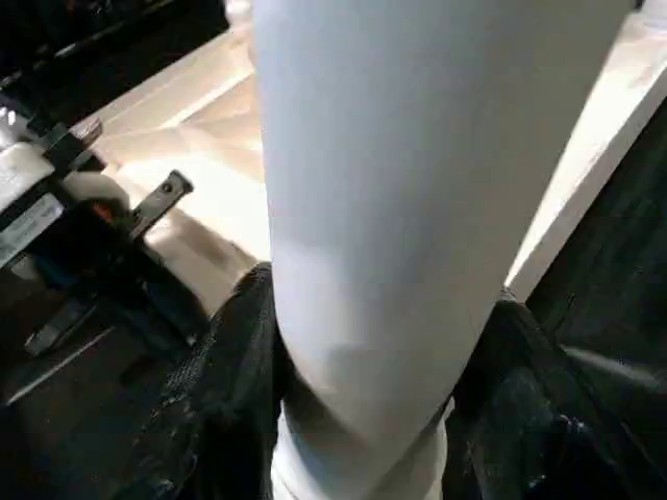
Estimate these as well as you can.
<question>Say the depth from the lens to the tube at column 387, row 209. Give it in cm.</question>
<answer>about 5.0 cm</answer>
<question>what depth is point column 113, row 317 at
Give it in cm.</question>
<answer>about 24.0 cm</answer>
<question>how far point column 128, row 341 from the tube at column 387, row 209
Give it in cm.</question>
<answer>about 29.7 cm</answer>
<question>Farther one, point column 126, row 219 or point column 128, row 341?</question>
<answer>point column 128, row 341</answer>
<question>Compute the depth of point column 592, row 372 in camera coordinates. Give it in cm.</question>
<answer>about 19.7 cm</answer>
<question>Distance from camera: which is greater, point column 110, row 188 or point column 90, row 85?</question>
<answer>point column 90, row 85</answer>
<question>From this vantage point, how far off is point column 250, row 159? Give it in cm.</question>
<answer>about 37.9 cm</answer>
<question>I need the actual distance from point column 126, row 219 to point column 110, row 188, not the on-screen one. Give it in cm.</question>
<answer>about 2.3 cm</answer>
